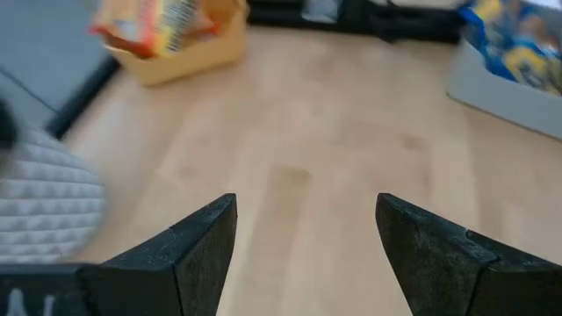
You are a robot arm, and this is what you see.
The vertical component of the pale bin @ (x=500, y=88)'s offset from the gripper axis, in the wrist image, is 22 mm up.
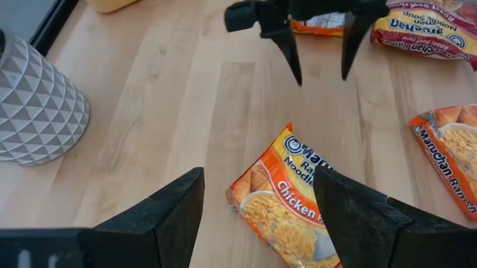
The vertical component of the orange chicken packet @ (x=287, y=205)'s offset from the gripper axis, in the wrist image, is 86 mm down.
